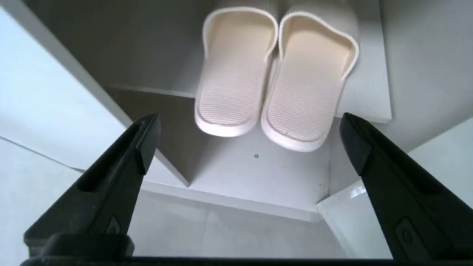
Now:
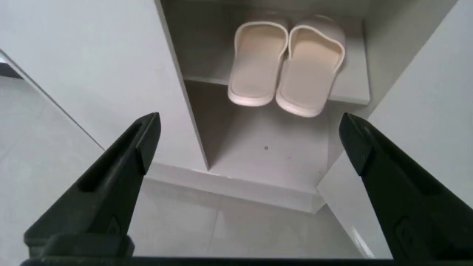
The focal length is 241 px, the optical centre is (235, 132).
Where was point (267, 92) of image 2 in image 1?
[249, 116]
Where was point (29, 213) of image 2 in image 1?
out of view
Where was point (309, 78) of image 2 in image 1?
[308, 91]
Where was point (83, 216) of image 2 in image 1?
on the gripper
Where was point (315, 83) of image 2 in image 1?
[316, 97]
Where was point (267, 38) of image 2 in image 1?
[249, 29]
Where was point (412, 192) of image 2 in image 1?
on the gripper
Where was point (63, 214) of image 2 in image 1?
on the gripper
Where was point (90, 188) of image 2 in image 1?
on the gripper
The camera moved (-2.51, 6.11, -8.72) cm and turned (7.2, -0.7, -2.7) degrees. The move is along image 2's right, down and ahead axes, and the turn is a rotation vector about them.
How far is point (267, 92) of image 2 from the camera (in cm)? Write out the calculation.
Same point in image 1: (249, 116)
Lens distortion: small
Without the rotation = (249, 116) rotated by (-7.2, 0.7, 2.7) degrees = (252, 147)
Parallax in y = 147 − 92 = 55 px
Pixels from centre = 147 − 132 = 15 px
Depth = (focal length × move down − pixels from centre × move ahead) / parallax = (241 × 6.11 − 15 × (-8.72)) / 55 = (1472.51 − (-130.8)) / 55 = 1603.31 / 55 = 29.2 cm
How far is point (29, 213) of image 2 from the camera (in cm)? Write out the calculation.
Same point in image 1: out of view, so can't triangulate
Estimated depth ≈ 56.9 cm
